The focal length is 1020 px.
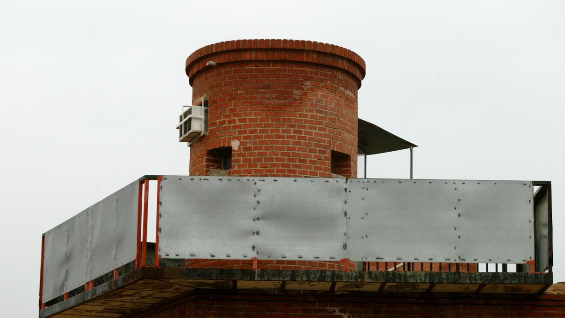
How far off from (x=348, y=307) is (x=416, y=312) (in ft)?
3.49

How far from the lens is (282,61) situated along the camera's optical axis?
56.0 ft

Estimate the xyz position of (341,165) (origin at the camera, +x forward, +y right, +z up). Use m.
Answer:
(17.38, 1.01, -0.11)

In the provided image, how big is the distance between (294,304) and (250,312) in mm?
687

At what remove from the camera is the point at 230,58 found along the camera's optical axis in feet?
56.7

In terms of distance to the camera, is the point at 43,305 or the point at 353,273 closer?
the point at 353,273

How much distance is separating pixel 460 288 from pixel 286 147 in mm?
3638

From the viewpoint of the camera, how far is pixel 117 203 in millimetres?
15344

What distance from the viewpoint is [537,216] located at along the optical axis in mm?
15422

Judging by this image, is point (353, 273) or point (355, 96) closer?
point (353, 273)

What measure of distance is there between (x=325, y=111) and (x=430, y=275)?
3.70 m

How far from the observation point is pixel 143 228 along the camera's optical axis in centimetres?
1441

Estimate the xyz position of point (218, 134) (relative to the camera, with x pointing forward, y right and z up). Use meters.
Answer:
(17.11, -1.08, 0.42)

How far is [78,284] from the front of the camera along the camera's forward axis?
16.5 meters

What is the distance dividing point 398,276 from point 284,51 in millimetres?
4547

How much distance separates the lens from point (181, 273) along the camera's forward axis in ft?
47.3

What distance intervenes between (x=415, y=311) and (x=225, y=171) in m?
4.02

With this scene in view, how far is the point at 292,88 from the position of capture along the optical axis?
17.0 m

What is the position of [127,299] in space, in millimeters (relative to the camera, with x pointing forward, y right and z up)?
(16359, -2480, -2257)

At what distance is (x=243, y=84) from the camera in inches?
674
